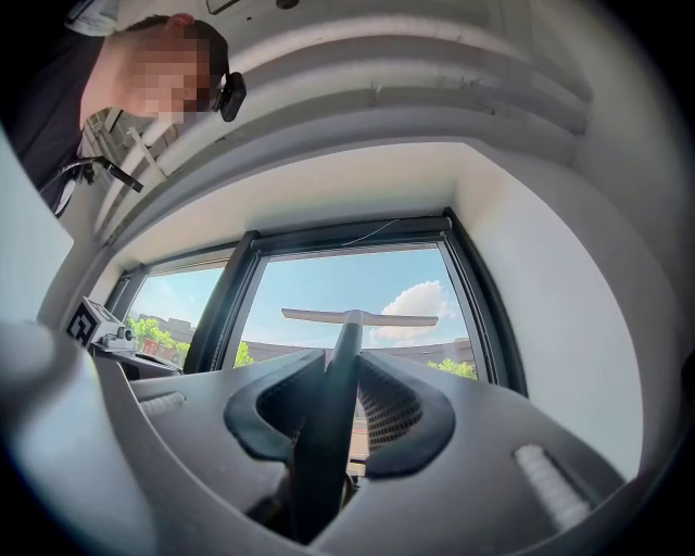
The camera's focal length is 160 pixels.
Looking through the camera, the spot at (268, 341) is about 543 mm away.
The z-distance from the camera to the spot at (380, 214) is 627 mm.
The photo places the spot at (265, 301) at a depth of 644 mm.
